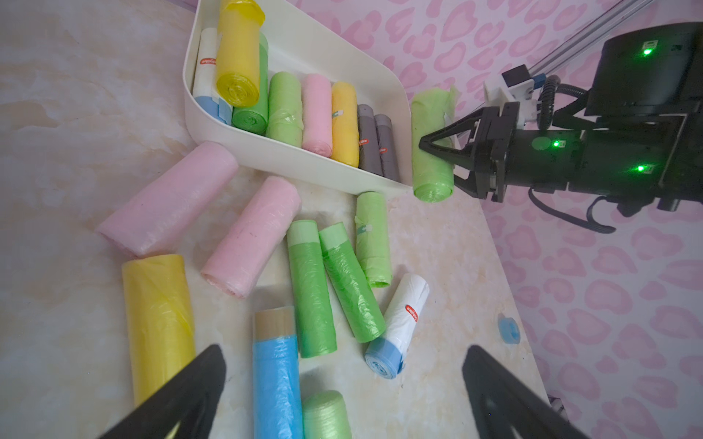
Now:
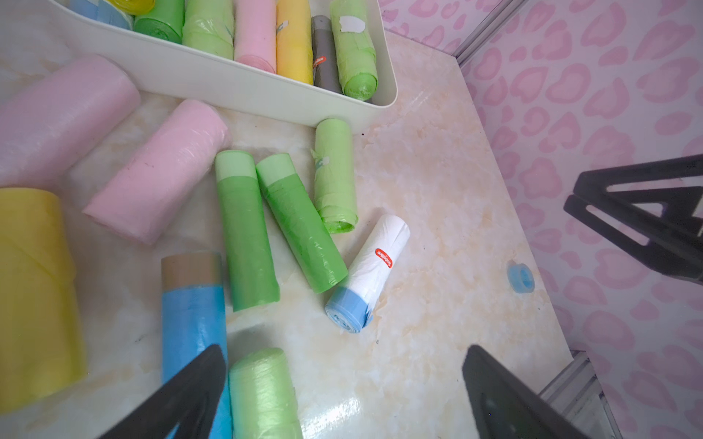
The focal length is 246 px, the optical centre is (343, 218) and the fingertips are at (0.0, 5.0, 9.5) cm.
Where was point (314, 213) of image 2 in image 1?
[362, 273]
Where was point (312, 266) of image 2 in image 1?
[360, 319]
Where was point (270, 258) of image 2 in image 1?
[331, 314]
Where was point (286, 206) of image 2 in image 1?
[342, 268]
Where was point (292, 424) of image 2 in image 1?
out of view
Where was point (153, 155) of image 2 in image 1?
[255, 226]
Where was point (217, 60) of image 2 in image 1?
[300, 151]
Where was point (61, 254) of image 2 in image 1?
[189, 307]
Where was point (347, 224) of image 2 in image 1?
[384, 283]
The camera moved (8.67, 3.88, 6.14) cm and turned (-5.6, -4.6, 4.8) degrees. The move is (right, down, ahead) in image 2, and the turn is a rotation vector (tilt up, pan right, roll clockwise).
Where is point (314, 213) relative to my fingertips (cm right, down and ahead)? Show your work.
Match in image 1: (362, 273)
Lens distortion: small
Without the rotation = (362, 273) rotated by (5.6, 4.6, -4.8) degrees = (385, 246)
Shift in x = 385 − 314 = 71 px
Pixels from centre = 385 − 343 = 42 px
Depth = (focal length × move right − pixels from centre × move ahead) ÷ shift = (246 × 8.67 − 42 × 6.14) ÷ 71 = (2132.82 − 257.88) ÷ 71 = 1874.94 ÷ 71 = 26.4 cm
Right of the camera = (x − centre x) × depth ÷ focal length = (314 − 343) × 26.4 ÷ 246 = -3.1 cm
Down from the camera = (y − centre y) × depth ÷ focal length = (213 − 218) × 26.4 ÷ 246 = -0.5 cm
Offset = (right, down, depth) − fingertips = (-3.1, -0.5, 26.4) − (0.0, 5.0, 9.5) = (-3.1, -5.5, 16.9) cm
If I closed now, would that point be between the fingertips? no
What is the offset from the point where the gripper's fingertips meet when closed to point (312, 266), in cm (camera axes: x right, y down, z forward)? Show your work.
Match in image 1: (360, 319)
Lens distortion: small
Without the rotation = (360, 319) rotated by (5.6, 4.6, -4.8) degrees = (386, 290)
Shift in x = 386 − 312 = 74 px
Pixels from centre = 386 − 343 = 43 px
Depth = (focal length × move right − pixels from centre × move ahead) ÷ shift = (246 × 8.67 − 43 × 6.14) ÷ 74 = (2132.82 − 264.02) ÷ 74 = 1868.8 ÷ 74 = 25.3 cm
Right of the camera ≈ -3.2 cm
Down from the camera ≈ 4.6 cm
Offset = (right, down, depth) − fingertips = (-3.2, 4.6, 25.3) − (0.0, 5.0, 9.5) = (-3.2, -0.4, 15.8) cm
If I closed now, would that point be between the fingertips? no
